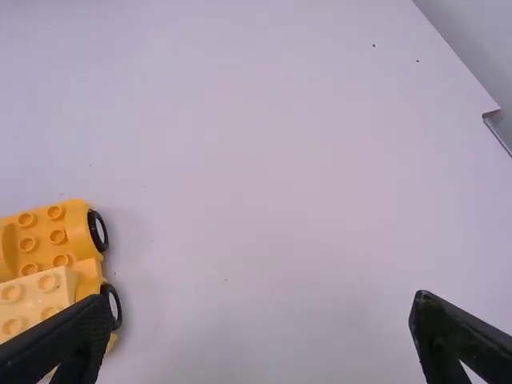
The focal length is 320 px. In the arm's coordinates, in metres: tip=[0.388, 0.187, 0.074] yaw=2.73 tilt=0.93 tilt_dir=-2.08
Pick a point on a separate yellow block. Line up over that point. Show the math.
Separate yellow block: pixel (33, 298)
Going straight down, the gripper lands at: (236, 333)
Offset right in the picture ≈ -0.104 m
Offset up in the picture ≈ 0.013 m
Picture right, in the arm's axes = (cos(yaw), sin(yaw)) = (cos(2.73), sin(2.73)) = (-0.916, 0.400)
Picture up, in the arm's axes = (-sin(yaw), cos(yaw)) = (-0.400, -0.916)
Move = offset right × picture right + offset up × picture up = -0.104 × (-0.916, 0.400) + 0.013 × (-0.400, -0.916) = (0.090, -0.054) m
Target = tip + move = (0.388, 0.187) + (0.090, -0.054) = (0.478, 0.133) m
Distance to move = √(0.090² + (-0.054)²) = 0.105 m
Lined up already (within 0.02 m)? 0.105 ≥ 0.02, so no
